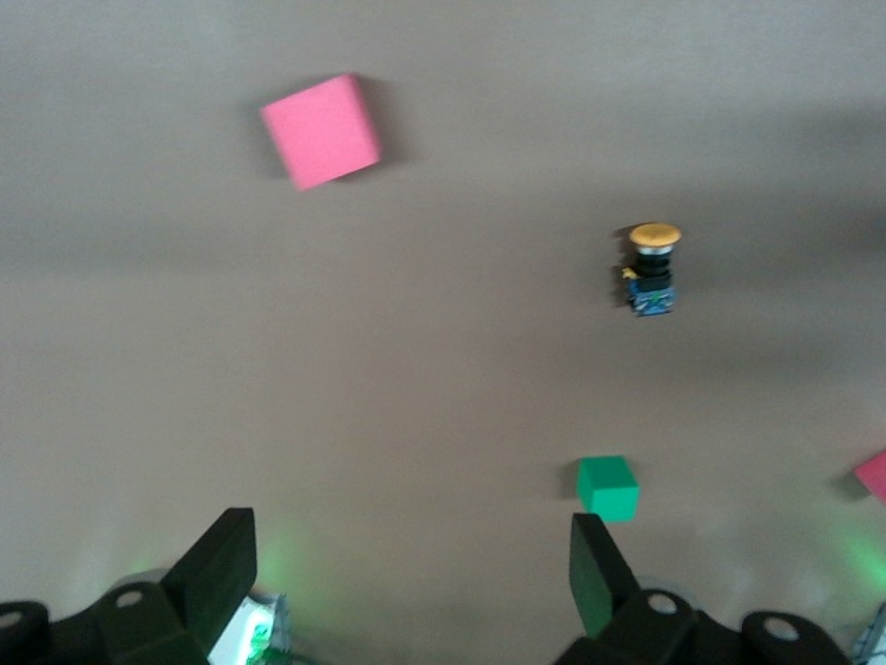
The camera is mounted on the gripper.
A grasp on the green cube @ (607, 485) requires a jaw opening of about 67mm.
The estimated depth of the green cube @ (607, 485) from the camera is 564mm.
